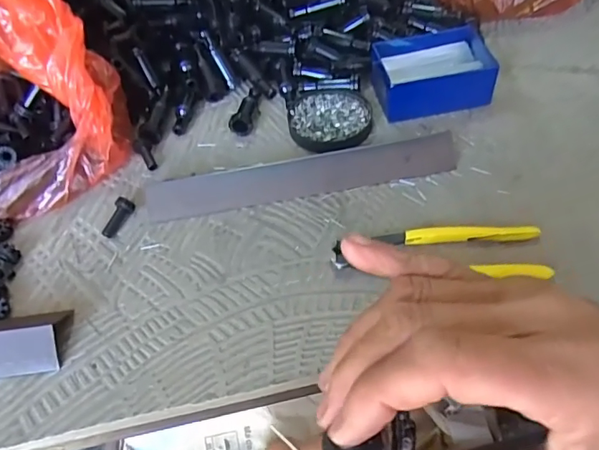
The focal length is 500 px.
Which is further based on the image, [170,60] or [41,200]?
[170,60]

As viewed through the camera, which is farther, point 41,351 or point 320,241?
point 320,241

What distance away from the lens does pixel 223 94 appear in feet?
1.86

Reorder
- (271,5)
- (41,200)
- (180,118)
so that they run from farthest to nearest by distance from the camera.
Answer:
(271,5) → (180,118) → (41,200)

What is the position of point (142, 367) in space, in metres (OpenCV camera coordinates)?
(-0.116, 0.105, 0.367)

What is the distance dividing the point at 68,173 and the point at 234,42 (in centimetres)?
23.7

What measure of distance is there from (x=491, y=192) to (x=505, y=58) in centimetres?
21.6

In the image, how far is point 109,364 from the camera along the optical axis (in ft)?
1.22

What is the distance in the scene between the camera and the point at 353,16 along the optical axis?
57.9 cm

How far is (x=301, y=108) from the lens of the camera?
1.736 ft

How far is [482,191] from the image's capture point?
44.4 centimetres

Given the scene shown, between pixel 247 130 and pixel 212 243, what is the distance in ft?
0.45

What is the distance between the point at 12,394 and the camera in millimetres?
365

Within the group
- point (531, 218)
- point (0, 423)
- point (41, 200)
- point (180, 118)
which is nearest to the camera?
point (0, 423)

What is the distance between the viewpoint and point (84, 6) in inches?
22.82

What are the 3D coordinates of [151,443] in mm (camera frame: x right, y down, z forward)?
(-313, 462, 1050)

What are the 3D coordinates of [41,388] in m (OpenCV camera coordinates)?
(-0.189, 0.120, 0.365)

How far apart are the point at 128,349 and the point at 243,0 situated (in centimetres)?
41.8

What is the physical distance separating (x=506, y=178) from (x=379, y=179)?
11.4 centimetres

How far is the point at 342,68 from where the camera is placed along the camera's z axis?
1.788ft

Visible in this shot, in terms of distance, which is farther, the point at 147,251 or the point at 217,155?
the point at 217,155

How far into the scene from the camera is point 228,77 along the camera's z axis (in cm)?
56.0

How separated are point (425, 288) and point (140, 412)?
258mm
